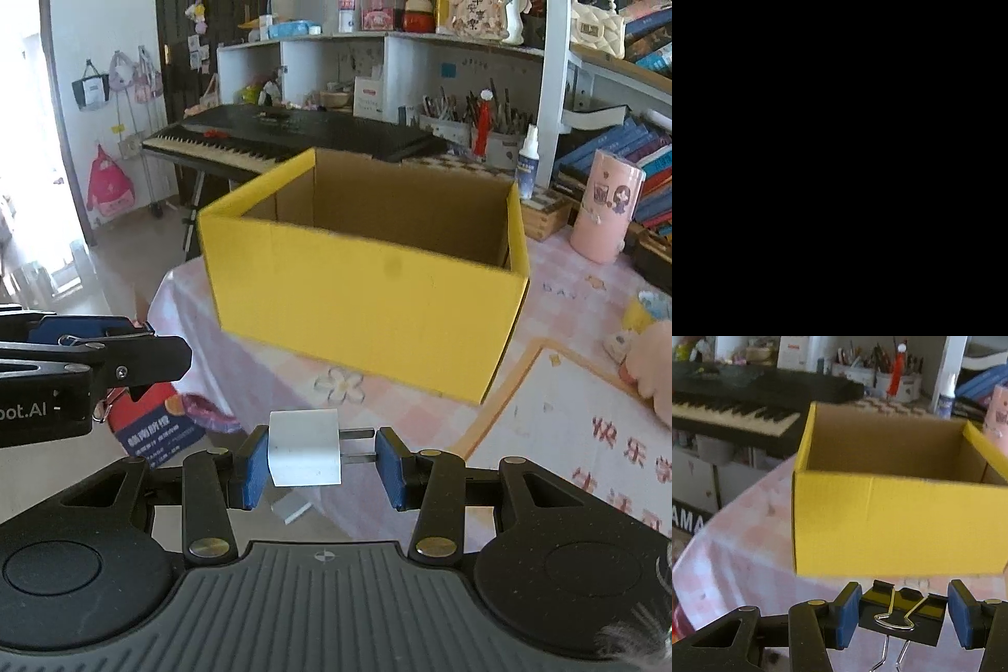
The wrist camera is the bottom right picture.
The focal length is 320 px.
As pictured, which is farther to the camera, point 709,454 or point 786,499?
point 709,454

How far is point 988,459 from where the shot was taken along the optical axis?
37.2 cm

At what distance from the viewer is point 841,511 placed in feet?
0.897

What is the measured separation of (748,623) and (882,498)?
19.4 cm

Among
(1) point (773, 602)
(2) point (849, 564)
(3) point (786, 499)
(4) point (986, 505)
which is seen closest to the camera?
(4) point (986, 505)

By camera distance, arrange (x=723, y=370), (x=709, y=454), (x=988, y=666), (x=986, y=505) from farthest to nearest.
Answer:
(x=709, y=454) → (x=723, y=370) → (x=986, y=505) → (x=988, y=666)

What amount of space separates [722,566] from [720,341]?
3.074 ft

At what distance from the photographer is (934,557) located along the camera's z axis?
307mm

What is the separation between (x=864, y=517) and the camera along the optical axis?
27.7 centimetres

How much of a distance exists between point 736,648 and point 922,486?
0.216 metres

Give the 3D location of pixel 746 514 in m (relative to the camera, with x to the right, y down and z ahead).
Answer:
(-0.122, 0.013, 0.397)

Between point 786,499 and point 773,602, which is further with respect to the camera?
point 786,499

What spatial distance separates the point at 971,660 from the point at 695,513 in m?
0.977

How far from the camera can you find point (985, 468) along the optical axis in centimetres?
37.9

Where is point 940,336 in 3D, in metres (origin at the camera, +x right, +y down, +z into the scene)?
(0.299, -0.548, 0.889)

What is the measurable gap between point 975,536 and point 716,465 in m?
1.134

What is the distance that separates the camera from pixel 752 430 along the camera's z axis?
0.623 metres

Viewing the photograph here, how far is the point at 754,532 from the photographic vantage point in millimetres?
370

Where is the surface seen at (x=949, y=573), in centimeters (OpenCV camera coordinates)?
(11.7, 7.6, 32.1)

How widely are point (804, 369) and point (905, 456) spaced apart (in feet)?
2.008

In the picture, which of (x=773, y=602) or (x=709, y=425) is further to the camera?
(x=709, y=425)

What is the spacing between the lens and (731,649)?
0.073 meters

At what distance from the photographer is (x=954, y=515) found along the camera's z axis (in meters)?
0.277
